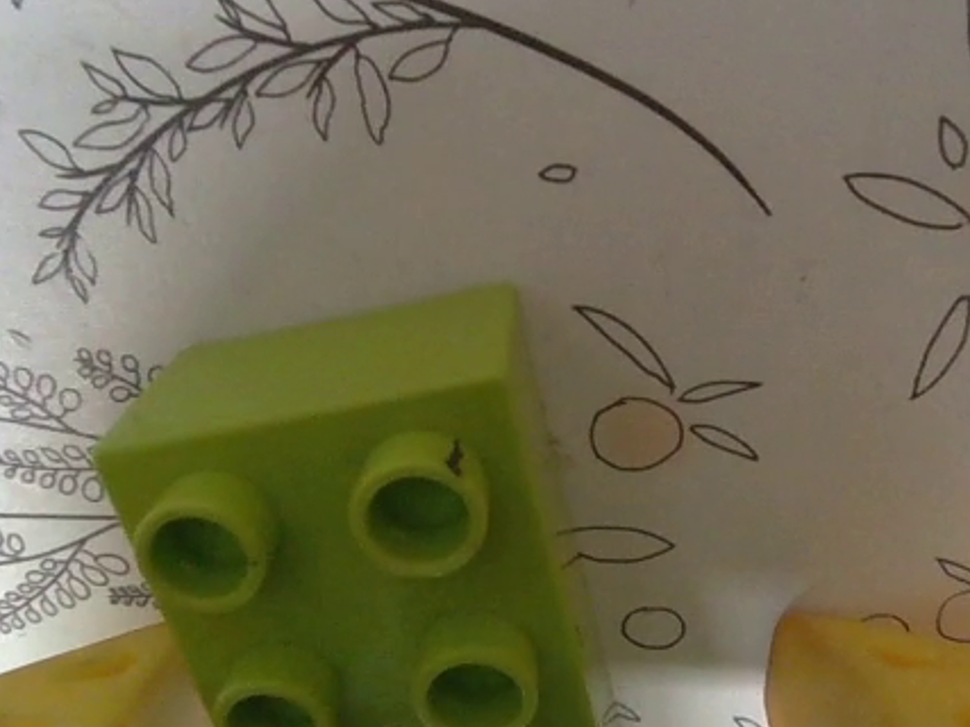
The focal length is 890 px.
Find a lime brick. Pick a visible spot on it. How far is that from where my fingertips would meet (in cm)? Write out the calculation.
Where the fingertips would meet: pixel (501, 659), depth ≈ 9.3 cm
Lime brick: pixel (373, 553), depth ≈ 6.4 cm
Ahead = object depth - fingertip depth = 6.4 - 9.3 = -2.9 cm
Right of the fingertips ≈ -1.0 cm
Down from the fingertips ≈ -1.9 cm
Distance = sqrt(ahead^2 + right^2 + down^2) = sqrt((-2.9)^2 + (-1.0)^2 + (-1.9)^2) = 3.6 cm
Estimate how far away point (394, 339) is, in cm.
7.2
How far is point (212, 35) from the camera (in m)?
0.071
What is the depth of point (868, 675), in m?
0.074
